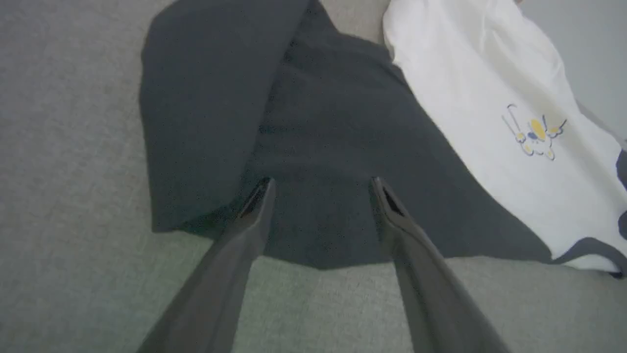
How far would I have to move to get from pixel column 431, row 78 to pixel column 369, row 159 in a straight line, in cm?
10.4
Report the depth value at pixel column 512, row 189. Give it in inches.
7.9
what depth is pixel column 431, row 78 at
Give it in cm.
20.2
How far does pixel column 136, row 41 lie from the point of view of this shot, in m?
0.137
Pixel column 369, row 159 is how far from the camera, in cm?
15.9
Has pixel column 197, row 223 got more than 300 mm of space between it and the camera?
no
